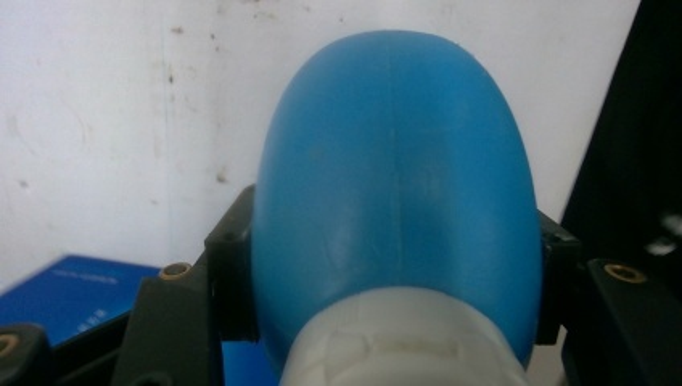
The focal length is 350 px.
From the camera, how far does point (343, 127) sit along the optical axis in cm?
7.4

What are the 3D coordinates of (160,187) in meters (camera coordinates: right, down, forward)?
(-0.136, -0.004, 0.264)

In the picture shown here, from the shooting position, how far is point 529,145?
0.802ft

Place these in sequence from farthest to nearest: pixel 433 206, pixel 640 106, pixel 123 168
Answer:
pixel 640 106, pixel 123 168, pixel 433 206

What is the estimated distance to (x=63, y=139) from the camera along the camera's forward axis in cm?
25.5

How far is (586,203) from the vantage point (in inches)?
13.66

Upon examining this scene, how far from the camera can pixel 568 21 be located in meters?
0.218

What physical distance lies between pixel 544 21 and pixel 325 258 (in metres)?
0.235

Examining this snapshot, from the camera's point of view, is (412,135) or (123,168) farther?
(123,168)

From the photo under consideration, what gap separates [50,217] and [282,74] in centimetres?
22.0

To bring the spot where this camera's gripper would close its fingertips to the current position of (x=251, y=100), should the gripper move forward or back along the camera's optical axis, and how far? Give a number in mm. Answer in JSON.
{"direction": "forward", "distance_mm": 128}

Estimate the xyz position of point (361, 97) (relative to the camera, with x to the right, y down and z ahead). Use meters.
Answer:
(0.005, -0.021, 0.076)

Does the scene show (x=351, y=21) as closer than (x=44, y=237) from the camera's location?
Yes

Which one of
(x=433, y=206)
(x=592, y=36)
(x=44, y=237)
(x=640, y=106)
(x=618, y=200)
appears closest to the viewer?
(x=433, y=206)

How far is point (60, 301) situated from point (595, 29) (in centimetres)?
39.4

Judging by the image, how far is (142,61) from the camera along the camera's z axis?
0.235 meters

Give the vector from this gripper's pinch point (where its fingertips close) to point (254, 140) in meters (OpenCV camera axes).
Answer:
(-0.071, -0.044, 0.137)

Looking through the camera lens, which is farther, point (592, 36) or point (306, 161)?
point (592, 36)

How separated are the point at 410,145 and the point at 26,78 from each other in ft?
0.975

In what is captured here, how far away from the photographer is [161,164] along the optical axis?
25.8 centimetres

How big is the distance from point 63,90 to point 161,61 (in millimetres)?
76

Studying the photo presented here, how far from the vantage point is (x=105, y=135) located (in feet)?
0.829

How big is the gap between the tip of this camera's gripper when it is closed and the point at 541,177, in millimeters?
195

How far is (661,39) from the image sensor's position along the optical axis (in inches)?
11.42

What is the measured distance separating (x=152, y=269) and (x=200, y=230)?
5.4 cm

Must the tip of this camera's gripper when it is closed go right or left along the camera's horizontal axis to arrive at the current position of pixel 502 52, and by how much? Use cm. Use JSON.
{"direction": "right", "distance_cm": 9.6}

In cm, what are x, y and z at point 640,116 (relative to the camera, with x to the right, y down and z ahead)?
(27.0, -6.8, 30.9)
